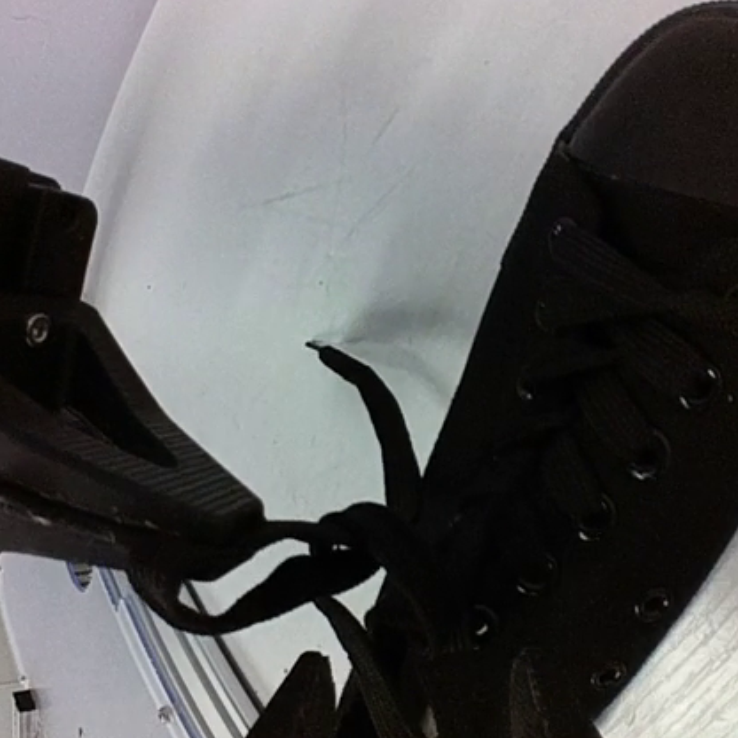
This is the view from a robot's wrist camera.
* **the shoe at (667, 337) offset from fingertips:** Right by 1.7 inches / up by 1.7 inches / forward by 1.5 inches
